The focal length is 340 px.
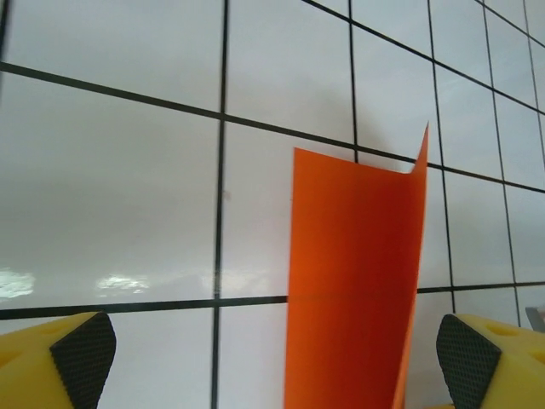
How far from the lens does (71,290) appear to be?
0.140 meters

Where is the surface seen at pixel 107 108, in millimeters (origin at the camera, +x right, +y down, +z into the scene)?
(-77, -46, 158)

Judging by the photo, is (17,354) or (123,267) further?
(123,267)

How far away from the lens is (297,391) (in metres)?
0.186

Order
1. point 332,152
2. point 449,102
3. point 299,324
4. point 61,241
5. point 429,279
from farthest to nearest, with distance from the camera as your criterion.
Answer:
point 449,102, point 429,279, point 332,152, point 299,324, point 61,241

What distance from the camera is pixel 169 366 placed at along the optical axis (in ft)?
0.509

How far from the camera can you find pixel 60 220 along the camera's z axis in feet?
0.465

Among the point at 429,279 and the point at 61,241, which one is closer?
the point at 61,241

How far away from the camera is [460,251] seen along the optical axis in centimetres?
28.1

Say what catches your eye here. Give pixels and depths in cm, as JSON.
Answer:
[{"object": "worktop", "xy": [111, 214], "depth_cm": 15.2}, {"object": "sheet", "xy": [353, 282], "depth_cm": 21.7}]

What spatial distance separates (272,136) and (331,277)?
9.3 cm

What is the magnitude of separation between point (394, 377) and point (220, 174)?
0.177m

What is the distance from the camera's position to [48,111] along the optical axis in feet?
0.477

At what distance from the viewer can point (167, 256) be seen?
162 millimetres

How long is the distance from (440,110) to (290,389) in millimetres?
258

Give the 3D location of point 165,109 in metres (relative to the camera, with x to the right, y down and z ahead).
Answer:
(-0.054, -0.050, 0.172)

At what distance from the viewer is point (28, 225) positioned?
136 mm

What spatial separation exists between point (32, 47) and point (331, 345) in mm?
215
